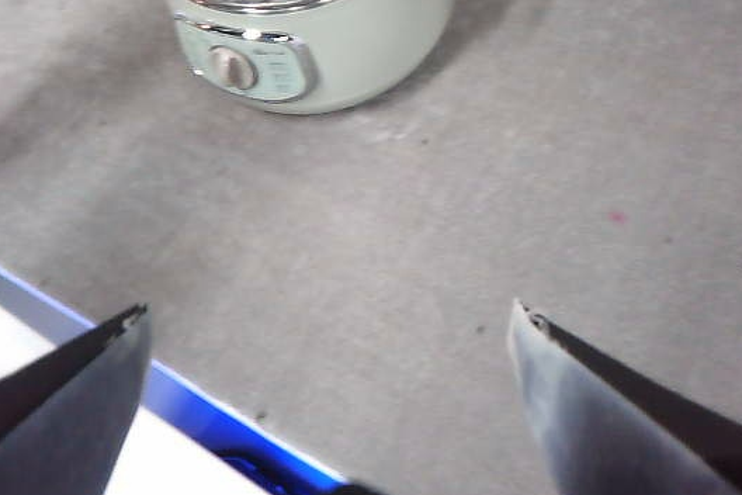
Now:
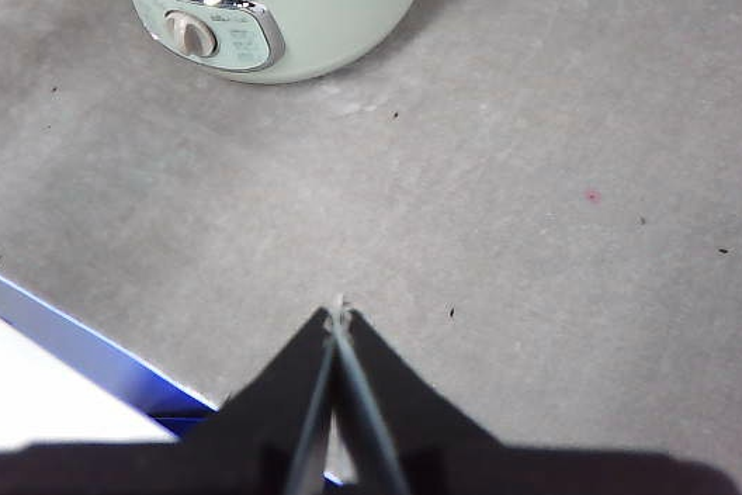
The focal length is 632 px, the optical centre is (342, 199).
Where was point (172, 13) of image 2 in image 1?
[216, 48]
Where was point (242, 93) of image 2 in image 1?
[277, 124]
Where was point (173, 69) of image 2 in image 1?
[214, 103]
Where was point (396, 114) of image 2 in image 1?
[425, 142]
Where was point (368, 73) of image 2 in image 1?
[397, 104]
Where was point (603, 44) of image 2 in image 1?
[625, 73]
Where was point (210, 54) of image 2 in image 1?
[250, 86]
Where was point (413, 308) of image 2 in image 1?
[443, 326]
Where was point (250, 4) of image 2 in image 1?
[289, 38]
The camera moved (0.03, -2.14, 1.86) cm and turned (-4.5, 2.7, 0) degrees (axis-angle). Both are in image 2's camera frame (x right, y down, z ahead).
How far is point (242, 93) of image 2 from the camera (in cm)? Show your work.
Match in image 1: (277, 124)
Lens distortion: small
Corrected for the turn = (277, 124) rotated by (4.5, -2.7, 0) degrees = (246, 72)
Shift in y = 72 - 93 = -21 px
Pixels from centre = 72 - 199 = -127 px
Depth = (focal length × move down - pixels from centre × move ahead) / shift = (632 × (-2.14) - (-127) × 1.86) / (-21) = (-1352.48 - (-236.22)) / (-21) = -1116.26 / (-21) = 53.2 cm
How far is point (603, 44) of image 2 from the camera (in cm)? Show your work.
Match in image 1: (625, 73)
Lens distortion: small
Corrected for the turn = (625, 73) rotated by (4.5, -2.7, 0) degrees = (595, 24)
Shift in y = 24 - 44 = -20 px
Pixels from centre = 24 - 199 = -175 px
Depth = (focal length × move down - pixels from centre × move ahead) / shift = (632 × (-2.14) - (-175) × 1.86) / (-20) = (-1352.48 - (-325.5)) / (-20) = -1026.98 / (-20) = 51.3 cm
